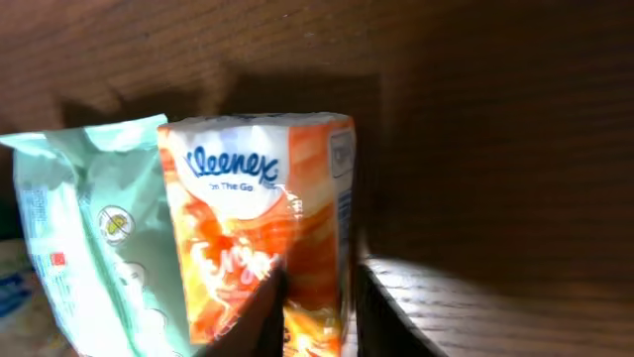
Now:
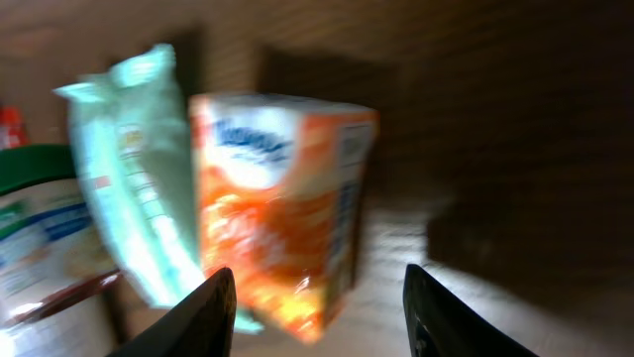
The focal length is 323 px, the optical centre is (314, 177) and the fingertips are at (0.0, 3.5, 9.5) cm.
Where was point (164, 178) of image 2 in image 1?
[153, 265]
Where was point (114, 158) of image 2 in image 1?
[83, 236]
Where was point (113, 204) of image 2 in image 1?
[75, 287]
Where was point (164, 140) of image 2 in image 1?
[152, 218]
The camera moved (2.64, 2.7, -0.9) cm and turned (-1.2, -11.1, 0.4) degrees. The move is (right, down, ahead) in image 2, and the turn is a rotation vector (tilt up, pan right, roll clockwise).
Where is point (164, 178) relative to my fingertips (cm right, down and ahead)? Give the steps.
In image 1: (153, 265)
Lens distortion: small
With the camera's turn undone = (153, 265) rotated by (1.2, 11.1, -0.4) degrees = (226, 253)
Parallax in y = 253 - 178 = 75 px
Pixels from centre = 253 - 177 = 76 px
Depth = (focal length · move down - pixels from centre · move ahead) / parallax = (323 · 2.7 - 76 · (-0.9)) / 75 = (872.1 - (-68.4)) / 75 = 940.5 / 75 = 12.5 cm
Right of the camera = (x - centre x) · depth / focal length = (164 - 314) · 12.5 / 323 = -5.8 cm
Down from the camera = (y - centre y) · depth / focal length = (178 - 177) · 12.5 / 323 = 0.0 cm
Offset = (right, down, depth) - fingertips = (-5.8, 0.0, 12.5) - (0.0, 3.5, 9.5) = (-5.8, -3.5, 3.0) cm
Between the fingers? no
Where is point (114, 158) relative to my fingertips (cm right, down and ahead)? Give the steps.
In image 1: (83, 236)
Lens distortion: small
With the camera's turn undone = (83, 236) rotated by (1.2, 11.1, -0.4) degrees = (168, 224)
Parallax in y = 224 - 158 = 66 px
Pixels from centre = 224 - 177 = 47 px
Depth = (focal length · move down - pixels from centre · move ahead) / parallax = (323 · 2.7 - 47 · (-0.9)) / 66 = (872.1 - (-42.3)) / 66 = 914.4 / 66 = 13.9 cm
Right of the camera = (x - centre x) · depth / focal length = (114 - 314) · 13.9 / 323 = -8.6 cm
Down from the camera = (y - centre y) · depth / focal length = (158 - 177) · 13.9 / 323 = -0.8 cm
Offset = (right, down, depth) - fingertips = (-8.6, -0.8, 13.9) - (0.0, 3.5, 9.5) = (-8.6, -4.3, 4.4) cm
Between the fingers? no
